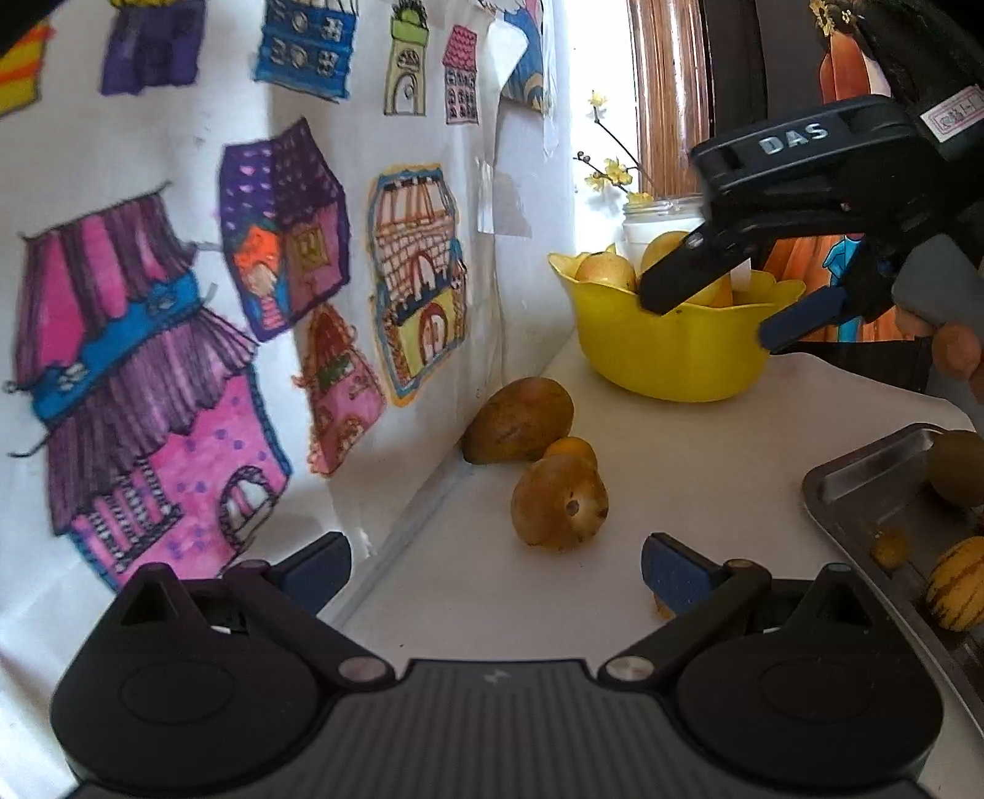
> camera frame is x right, y down, z forward. where is the round fruits, in mm?
30, 35, 210
